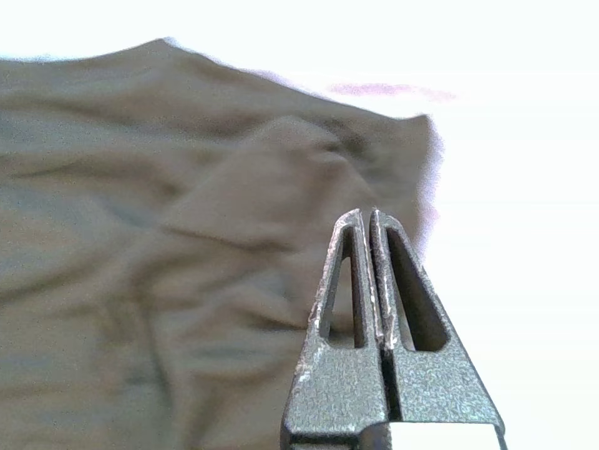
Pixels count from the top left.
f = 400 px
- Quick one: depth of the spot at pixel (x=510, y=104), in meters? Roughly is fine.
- Approximately 0.19 m
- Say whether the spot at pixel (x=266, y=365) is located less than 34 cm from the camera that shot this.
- Yes
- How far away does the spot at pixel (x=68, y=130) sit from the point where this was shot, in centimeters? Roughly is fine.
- Approximately 24 cm
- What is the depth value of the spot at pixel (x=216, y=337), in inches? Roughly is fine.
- Approximately 8 in
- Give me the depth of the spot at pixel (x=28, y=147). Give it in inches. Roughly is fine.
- Approximately 9 in
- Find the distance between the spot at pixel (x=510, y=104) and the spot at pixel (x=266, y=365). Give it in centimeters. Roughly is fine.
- Approximately 18 cm
